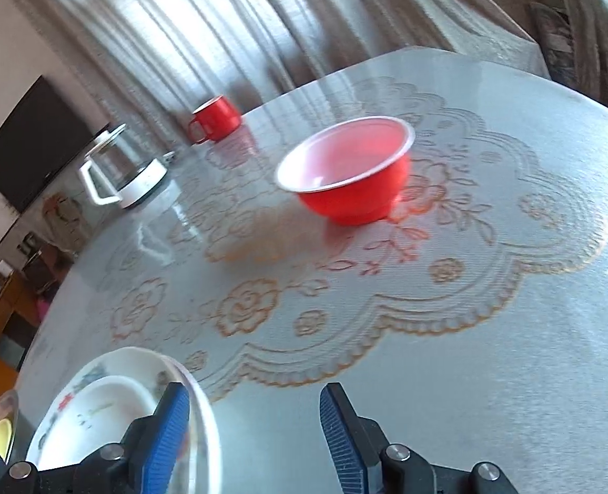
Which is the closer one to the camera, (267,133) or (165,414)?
(165,414)

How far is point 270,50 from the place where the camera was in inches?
60.24

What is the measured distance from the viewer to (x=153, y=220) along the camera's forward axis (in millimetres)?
497

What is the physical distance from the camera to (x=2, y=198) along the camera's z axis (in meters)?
1.69

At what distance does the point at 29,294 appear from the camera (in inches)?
82.83

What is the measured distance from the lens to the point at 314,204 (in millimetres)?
237

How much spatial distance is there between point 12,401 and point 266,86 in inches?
70.43

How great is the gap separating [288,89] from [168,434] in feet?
6.09

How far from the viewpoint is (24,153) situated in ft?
5.10

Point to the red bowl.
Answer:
(354, 173)

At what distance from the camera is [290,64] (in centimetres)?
159.2

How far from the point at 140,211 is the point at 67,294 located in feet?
0.72

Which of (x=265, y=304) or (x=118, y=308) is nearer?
(x=265, y=304)

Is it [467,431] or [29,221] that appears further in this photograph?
[29,221]

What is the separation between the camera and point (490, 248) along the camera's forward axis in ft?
0.60

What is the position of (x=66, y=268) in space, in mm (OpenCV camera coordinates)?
(-1869, 99, 2061)

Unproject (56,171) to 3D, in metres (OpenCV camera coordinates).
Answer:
(-1.657, -0.611, 1.715)
